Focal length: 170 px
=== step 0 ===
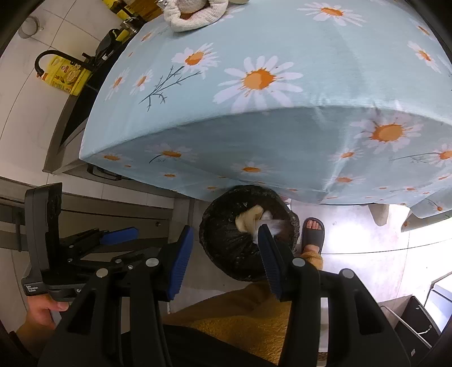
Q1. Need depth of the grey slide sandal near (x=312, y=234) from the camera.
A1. 759 mm

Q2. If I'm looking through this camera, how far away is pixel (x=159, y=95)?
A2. 131 mm

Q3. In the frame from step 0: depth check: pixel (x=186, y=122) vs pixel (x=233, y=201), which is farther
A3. pixel (x=233, y=201)

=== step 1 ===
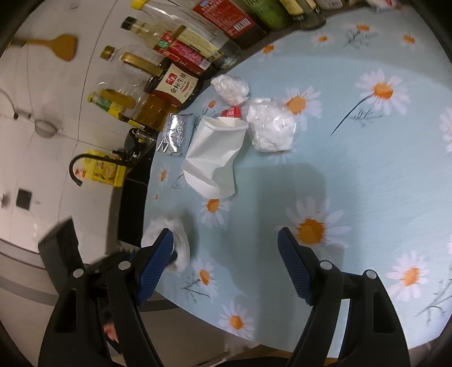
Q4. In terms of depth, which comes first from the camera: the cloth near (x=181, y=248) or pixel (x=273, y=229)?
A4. pixel (x=273, y=229)

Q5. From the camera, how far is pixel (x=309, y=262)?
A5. 75 mm

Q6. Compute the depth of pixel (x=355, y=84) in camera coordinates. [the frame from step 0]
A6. 63 mm

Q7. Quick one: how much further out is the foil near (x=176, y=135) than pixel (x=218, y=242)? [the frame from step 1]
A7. 82 mm

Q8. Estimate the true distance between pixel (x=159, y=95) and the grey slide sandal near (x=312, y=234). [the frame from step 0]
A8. 860 mm

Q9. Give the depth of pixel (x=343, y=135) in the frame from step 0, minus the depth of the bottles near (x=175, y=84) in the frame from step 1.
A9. -221 mm

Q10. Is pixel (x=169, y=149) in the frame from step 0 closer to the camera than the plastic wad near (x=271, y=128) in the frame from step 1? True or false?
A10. false

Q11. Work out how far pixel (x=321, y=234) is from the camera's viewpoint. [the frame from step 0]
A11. 754 mm

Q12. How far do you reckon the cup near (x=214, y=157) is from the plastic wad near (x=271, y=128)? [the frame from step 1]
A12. 57 mm

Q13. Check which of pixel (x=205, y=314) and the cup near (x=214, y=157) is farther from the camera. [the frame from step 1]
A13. pixel (x=205, y=314)

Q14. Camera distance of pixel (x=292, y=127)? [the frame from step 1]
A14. 139 mm

